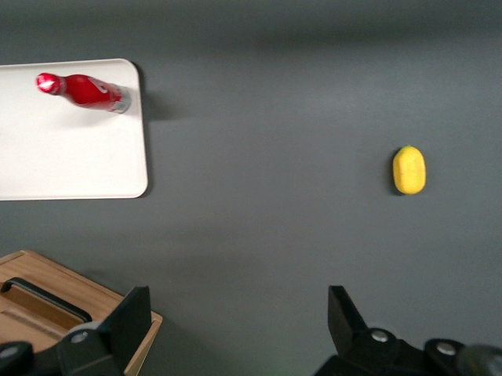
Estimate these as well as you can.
Question: Can you tell me whether the tray or the bottle is closer to the camera?
Answer: the bottle

Question: Looking at the bottle, how wide is it?
Answer: about 0.047 meters

